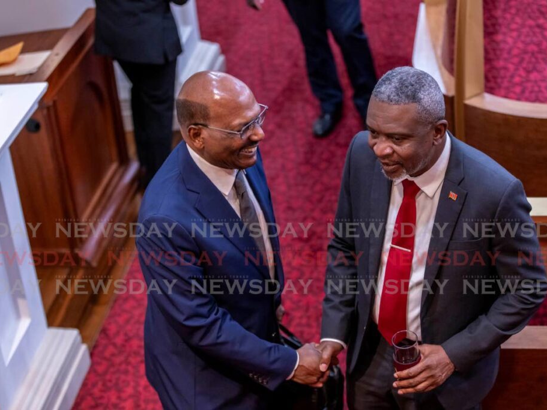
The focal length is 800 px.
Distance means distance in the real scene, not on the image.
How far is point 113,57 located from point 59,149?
1.85 feet

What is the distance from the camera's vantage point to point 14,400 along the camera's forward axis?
9.94 ft

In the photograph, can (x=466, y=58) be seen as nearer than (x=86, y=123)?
Yes

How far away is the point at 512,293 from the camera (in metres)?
2.17

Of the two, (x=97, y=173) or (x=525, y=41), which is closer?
(x=525, y=41)

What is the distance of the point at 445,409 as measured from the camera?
2374 millimetres

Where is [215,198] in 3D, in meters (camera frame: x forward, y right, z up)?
(2.25, -0.16, 0.02)

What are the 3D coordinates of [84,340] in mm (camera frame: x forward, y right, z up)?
(3645, -862, -619)

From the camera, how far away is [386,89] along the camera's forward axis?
2.01 metres

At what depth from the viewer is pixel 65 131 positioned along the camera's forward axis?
3.79 m

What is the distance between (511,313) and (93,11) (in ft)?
9.43

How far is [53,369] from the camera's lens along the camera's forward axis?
10.5 feet

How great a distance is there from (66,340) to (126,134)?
2056 millimetres

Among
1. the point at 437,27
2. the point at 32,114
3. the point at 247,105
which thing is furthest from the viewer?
the point at 437,27

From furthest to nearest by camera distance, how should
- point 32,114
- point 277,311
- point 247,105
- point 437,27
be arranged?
point 437,27, point 32,114, point 277,311, point 247,105

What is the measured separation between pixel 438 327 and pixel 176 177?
0.87m

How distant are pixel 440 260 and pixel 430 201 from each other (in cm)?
16

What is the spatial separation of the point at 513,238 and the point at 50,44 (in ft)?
8.80

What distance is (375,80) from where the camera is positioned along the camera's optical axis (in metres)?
4.67

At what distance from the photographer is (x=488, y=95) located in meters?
3.14

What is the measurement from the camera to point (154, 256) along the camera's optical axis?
217 cm

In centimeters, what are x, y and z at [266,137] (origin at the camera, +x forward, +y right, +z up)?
(486, -4, 41)

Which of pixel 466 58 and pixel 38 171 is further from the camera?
pixel 38 171
